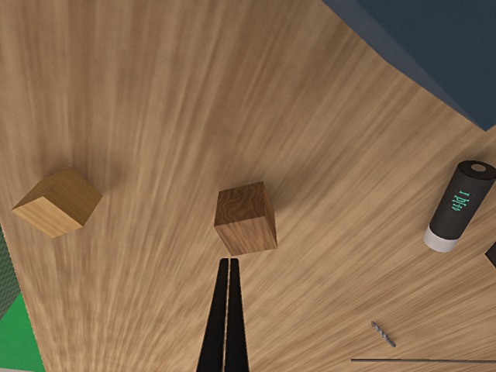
[request] How far should the end effector advance along its axis to be level with the battery in cm? Format: JSON
[reply] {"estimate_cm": 2.9}
[request] Find the depth of the drill bit. Measure in cm. Format: JSON
[reply] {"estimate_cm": 30.8}
[request] Need depth of the block located at <246, 219> from the camera. Measure in cm. Format: JSON
[reply] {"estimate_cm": 14.2}
[request] How much lateral travel brings the tool tip in line with the battery in cm? Format: JSON Positive means right.
[reply] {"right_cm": 13.4}
[request] I need to center on the drill bit. Shift left or right? Format: JSON
[reply] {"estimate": "right"}
[request] Is the gripper currently to the right of the cube located at <59, 203>, so that it must move left? Format: JSON
[reply] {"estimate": true}
